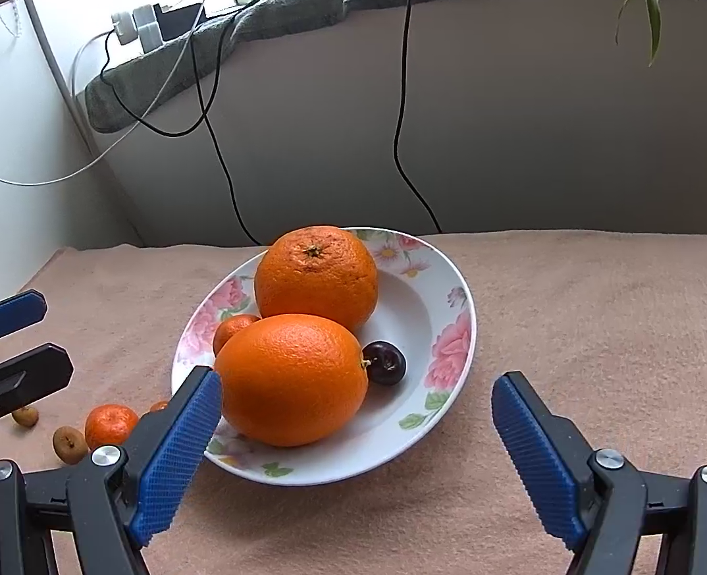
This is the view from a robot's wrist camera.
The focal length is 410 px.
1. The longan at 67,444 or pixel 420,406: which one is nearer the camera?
Pixel 420,406
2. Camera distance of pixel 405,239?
25.7 centimeters
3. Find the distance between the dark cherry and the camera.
20.6 centimeters
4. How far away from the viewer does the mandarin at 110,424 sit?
20.5 centimeters
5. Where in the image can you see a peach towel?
582,345
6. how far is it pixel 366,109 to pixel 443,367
28.5 centimeters
